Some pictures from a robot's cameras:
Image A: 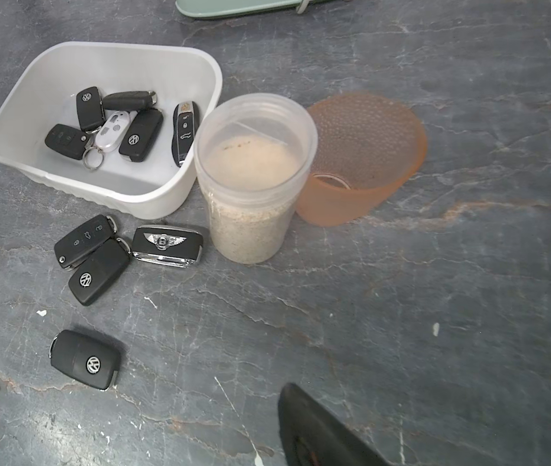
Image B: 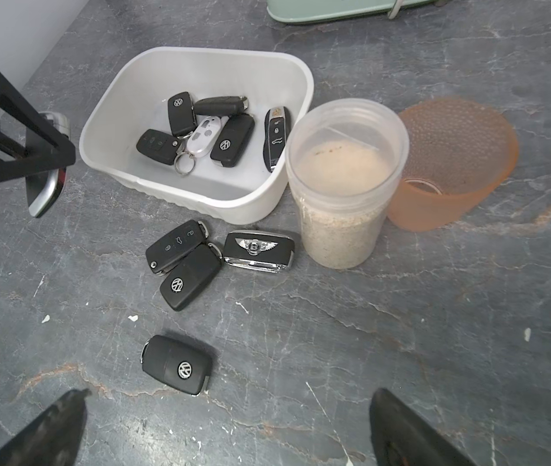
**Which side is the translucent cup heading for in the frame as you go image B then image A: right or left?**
left

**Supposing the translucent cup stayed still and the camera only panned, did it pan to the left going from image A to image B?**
yes

